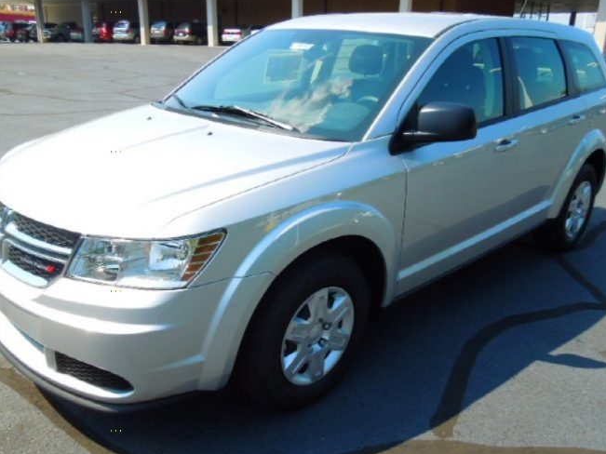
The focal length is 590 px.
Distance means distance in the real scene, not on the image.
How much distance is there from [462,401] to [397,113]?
5.05 ft

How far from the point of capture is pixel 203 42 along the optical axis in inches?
1660

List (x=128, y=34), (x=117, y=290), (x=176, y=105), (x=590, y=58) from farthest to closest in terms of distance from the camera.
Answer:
(x=128, y=34)
(x=590, y=58)
(x=176, y=105)
(x=117, y=290)

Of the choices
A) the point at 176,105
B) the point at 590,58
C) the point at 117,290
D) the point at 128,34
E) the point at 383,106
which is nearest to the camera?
the point at 117,290

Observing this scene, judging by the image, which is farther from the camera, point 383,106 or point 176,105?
point 176,105

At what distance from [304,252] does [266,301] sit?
30 cm

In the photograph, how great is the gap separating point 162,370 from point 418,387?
58.3 inches

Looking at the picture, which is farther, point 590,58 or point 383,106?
point 590,58

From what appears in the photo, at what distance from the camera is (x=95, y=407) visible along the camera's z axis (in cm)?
234

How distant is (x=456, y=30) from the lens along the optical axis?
355 centimetres

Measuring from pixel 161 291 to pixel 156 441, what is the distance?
851 mm

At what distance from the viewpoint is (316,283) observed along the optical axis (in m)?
2.70

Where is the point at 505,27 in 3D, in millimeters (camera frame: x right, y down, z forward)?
(1358, -1341, 4017)

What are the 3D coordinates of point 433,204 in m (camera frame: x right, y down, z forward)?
(0.73, -0.13, 3.33)

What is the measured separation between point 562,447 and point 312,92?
2.23 metres

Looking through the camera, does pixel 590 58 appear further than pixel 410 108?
Yes

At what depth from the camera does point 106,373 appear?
2334 mm

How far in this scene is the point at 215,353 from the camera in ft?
7.83

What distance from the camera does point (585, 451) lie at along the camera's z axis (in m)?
2.71

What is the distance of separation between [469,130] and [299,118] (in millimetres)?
893

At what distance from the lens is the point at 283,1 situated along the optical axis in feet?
146

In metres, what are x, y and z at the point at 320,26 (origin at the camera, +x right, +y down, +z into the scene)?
(0.11, -1.30, 3.86)

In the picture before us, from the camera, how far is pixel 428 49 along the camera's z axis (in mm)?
3352
